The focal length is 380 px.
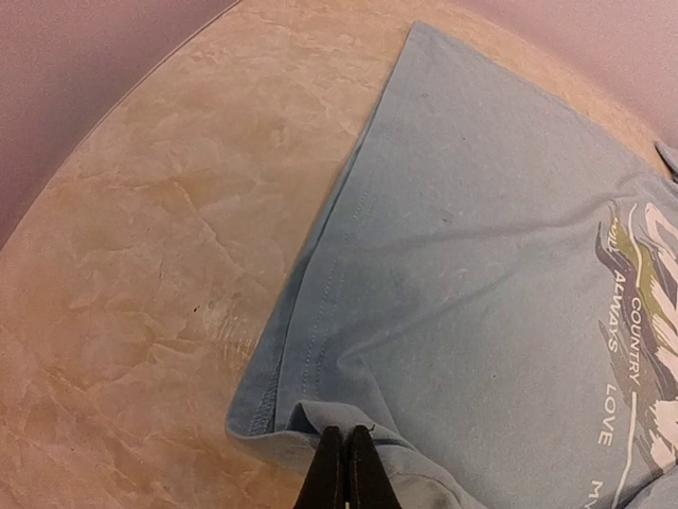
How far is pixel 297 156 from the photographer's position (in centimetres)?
23.2

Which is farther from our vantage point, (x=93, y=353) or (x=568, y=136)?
(x=568, y=136)

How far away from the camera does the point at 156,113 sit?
0.742 feet

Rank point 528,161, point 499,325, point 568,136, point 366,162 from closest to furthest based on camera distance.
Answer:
point 499,325 → point 366,162 → point 528,161 → point 568,136

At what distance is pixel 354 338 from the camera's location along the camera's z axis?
19.0 cm

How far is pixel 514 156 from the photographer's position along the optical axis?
276 mm

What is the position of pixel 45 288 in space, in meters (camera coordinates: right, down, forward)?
(-0.166, 0.019, 0.165)

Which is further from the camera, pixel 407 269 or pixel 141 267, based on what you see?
pixel 407 269

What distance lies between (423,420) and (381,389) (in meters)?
0.028

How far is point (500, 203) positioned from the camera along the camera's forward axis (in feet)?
0.824

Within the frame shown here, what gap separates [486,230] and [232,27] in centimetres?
27.2

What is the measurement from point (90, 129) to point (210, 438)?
224mm

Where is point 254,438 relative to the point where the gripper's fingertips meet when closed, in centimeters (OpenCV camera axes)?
(-4.2, 3.6, 6.6)

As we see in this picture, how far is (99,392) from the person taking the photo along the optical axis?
0.498 feet

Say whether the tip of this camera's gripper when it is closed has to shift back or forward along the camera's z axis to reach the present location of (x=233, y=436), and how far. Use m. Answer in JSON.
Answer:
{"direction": "forward", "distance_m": 0.065}

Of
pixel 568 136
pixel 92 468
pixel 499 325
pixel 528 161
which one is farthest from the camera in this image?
pixel 568 136

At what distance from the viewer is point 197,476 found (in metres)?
0.147

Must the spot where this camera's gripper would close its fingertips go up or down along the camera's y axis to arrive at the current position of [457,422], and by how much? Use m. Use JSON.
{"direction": "down", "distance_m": 0.039}

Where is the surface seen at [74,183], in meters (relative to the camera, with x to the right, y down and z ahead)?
(-0.168, -0.045, 0.193)

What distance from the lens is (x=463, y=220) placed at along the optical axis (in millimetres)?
237

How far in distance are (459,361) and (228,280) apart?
0.436 feet

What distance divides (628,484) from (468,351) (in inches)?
6.93

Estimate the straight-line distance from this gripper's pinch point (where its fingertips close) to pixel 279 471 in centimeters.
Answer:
8.6

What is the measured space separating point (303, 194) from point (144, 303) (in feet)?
0.362

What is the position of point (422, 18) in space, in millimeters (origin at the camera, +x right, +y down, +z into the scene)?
(90, -258, 347)

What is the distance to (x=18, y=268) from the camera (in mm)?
164

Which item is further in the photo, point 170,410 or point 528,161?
point 528,161
